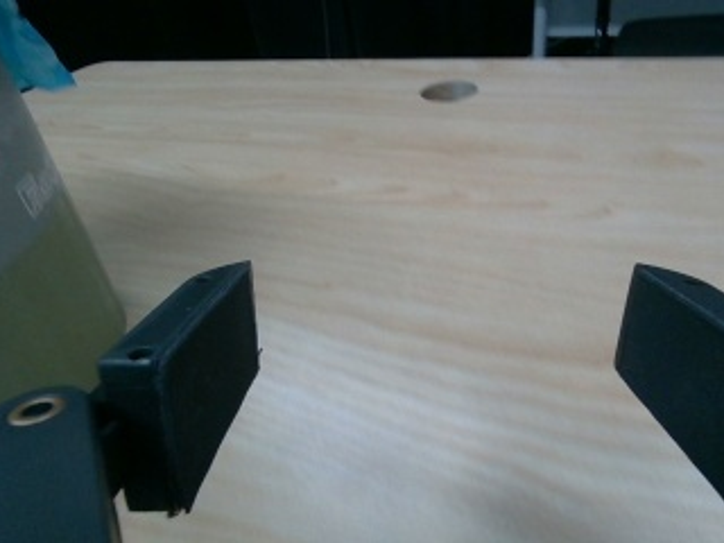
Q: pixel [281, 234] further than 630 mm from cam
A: No
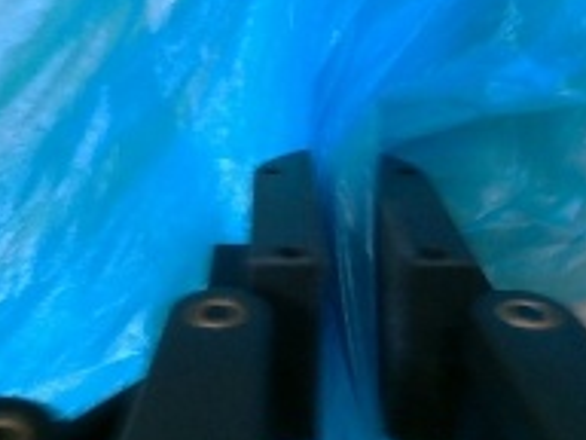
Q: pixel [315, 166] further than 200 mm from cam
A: No
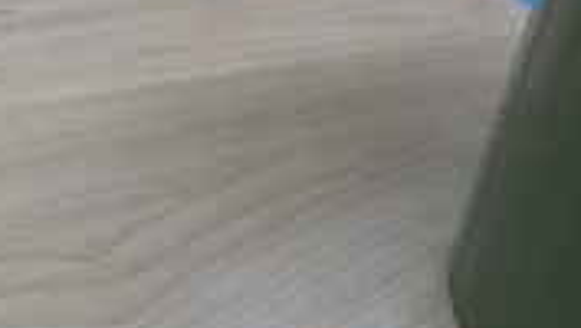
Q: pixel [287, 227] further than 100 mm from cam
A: Yes
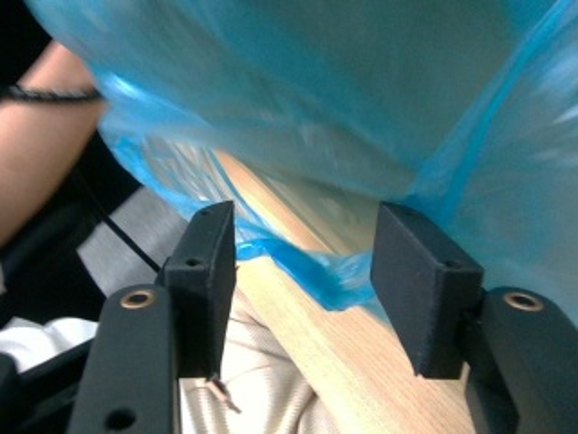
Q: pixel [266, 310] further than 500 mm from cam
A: No
